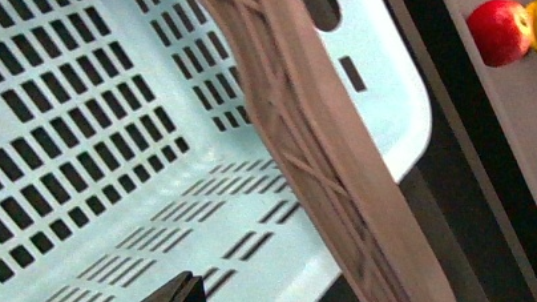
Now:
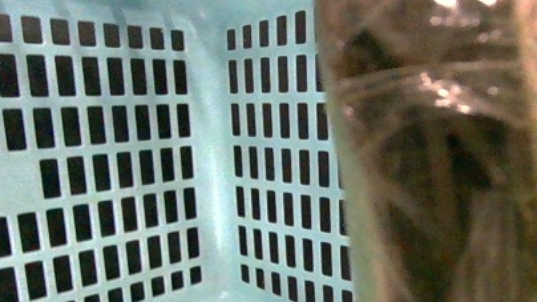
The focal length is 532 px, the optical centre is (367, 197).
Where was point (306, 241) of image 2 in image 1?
hidden
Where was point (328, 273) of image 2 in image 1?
hidden
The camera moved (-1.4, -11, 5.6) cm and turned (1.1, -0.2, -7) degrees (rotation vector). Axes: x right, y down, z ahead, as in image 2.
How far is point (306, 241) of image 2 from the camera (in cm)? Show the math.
Match in image 1: hidden, so can't triangulate
Depth ≈ 32.8 cm
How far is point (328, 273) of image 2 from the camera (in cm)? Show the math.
Match in image 1: hidden, so can't triangulate
Depth ≈ 32.0 cm
